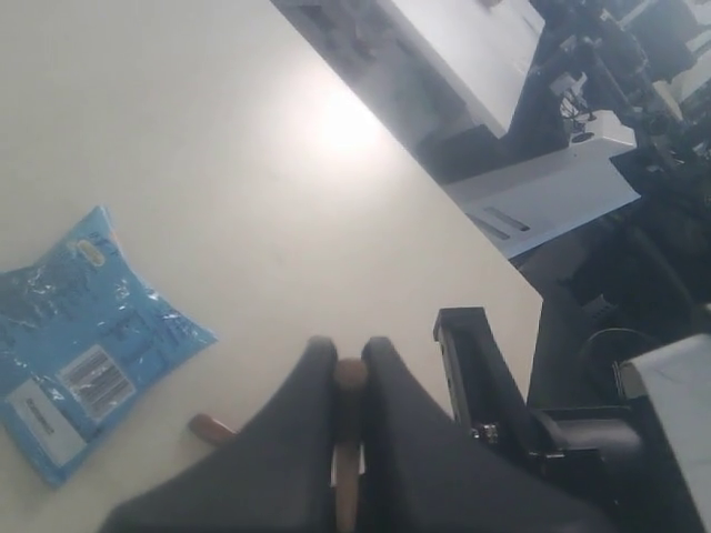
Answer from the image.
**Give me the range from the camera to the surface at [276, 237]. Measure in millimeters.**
527 mm

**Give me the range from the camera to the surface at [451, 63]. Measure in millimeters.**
1123 mm

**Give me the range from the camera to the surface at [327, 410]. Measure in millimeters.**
86 mm

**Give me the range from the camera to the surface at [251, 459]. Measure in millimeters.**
68 mm

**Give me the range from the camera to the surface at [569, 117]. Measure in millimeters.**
1751 mm

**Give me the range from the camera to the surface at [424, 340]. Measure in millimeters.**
593 mm

